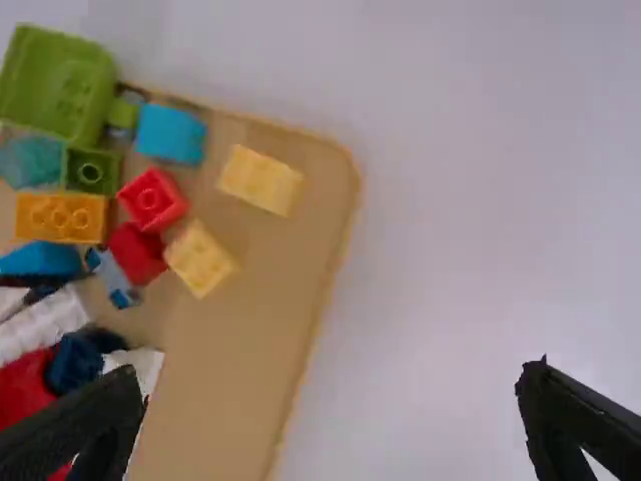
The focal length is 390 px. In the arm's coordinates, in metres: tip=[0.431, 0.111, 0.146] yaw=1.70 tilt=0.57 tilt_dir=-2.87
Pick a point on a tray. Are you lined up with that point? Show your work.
Tray: pixel (231, 371)
Going straight down, the gripper lands at: (353, 322)
Offset right in the picture ≈ -0.083 m
Offset up in the picture ≈ -0.035 m
Picture right, in the arm's axes = (cos(yaw), sin(yaw)) = (cos(1.70), sin(1.70)) = (-0.129, 0.992)
Picture up, in the arm's axes = (-sin(yaw), cos(yaw)) = (-0.992, -0.129)
Move = offset right × picture right + offset up × picture up = -0.083 × (-0.129, 0.992) + (-0.035) × (-0.992, -0.129) = (0.045, -0.078) m
Goal = tip + move = (0.431, 0.111) + (0.045, -0.078) = (0.476, 0.033) m
Distance to move = √(0.045² + (-0.078)²) = 0.090 m
Lined up (within 0.02 m)? 0.090 ≥ 0.02, so no
